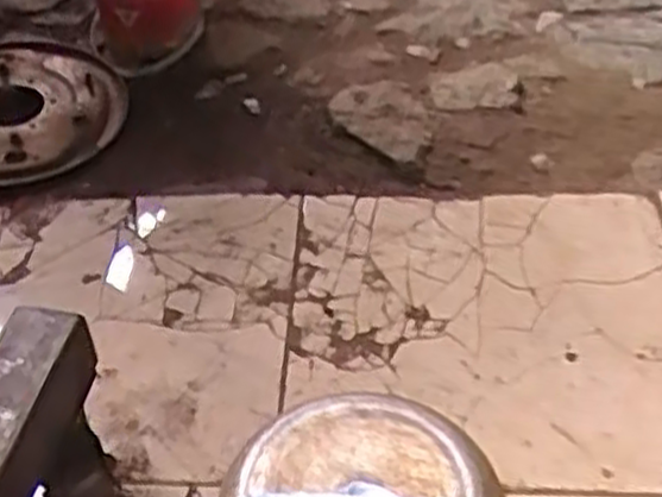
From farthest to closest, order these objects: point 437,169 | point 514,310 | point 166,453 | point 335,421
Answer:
point 437,169 → point 514,310 → point 166,453 → point 335,421

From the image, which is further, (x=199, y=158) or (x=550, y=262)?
(x=199, y=158)

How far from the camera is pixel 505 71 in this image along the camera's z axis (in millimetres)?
1139

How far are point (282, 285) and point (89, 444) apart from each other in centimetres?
29.3

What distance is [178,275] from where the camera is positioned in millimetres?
990

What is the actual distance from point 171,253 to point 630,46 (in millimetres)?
566

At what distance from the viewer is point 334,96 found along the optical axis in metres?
1.153

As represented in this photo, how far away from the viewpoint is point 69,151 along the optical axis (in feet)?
3.626

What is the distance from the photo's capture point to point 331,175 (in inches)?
44.46

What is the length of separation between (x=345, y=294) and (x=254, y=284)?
0.316 feet

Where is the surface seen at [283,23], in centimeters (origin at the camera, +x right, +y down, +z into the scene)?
(-6.6, -31.2, 127.6)

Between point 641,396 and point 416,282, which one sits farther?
point 416,282

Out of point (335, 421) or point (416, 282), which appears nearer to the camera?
point (335, 421)

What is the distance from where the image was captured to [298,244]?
101.4 centimetres

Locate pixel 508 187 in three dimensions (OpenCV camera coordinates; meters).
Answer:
(0.200, -0.069, 1.053)

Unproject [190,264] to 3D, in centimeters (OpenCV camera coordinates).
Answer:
(-15.2, 1.7, 99.9)

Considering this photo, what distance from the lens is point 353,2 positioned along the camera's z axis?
1195 millimetres

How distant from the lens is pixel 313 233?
1025 millimetres

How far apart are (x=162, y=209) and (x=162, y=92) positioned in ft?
0.732

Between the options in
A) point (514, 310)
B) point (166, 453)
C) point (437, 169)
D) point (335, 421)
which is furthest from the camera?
point (437, 169)

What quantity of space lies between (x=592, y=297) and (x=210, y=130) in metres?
0.501

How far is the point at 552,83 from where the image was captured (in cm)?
117.9

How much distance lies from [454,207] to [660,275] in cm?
23.2
